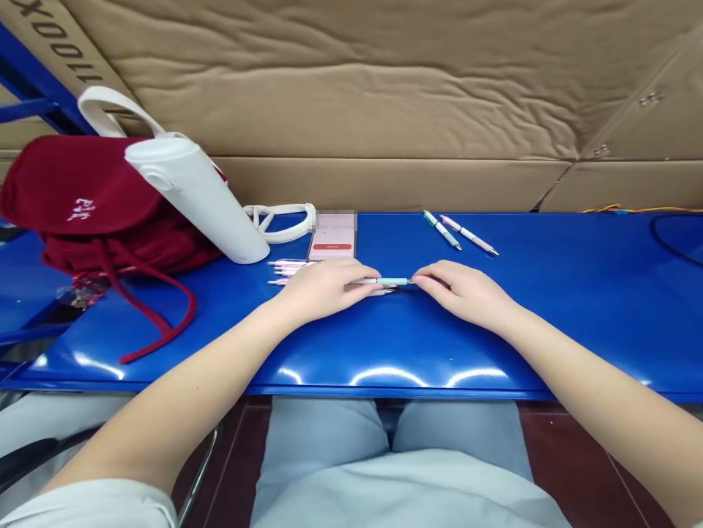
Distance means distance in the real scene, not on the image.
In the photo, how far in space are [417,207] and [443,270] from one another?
0.851 ft

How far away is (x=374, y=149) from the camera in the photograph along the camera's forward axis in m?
0.366

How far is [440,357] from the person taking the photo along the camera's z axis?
255 mm

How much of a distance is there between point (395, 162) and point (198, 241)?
35.0cm

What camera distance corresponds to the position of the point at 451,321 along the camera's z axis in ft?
0.923

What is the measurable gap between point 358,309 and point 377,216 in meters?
0.264

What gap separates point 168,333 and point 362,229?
348mm

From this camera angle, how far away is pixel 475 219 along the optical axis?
0.460m

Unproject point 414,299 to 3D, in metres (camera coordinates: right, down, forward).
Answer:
(0.085, 0.062, 0.306)

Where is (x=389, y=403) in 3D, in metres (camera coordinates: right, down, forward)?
(0.095, 0.458, 0.565)

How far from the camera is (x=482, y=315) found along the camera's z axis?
9.28 inches

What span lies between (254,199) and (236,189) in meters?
0.036

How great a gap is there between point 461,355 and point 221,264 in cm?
38.6

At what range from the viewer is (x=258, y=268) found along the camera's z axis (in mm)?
389

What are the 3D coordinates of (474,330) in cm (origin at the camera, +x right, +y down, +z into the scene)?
(14.9, 10.6, 27.0)

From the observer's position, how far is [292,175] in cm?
40.8

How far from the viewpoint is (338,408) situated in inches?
13.48

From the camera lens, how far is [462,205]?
45.7 cm
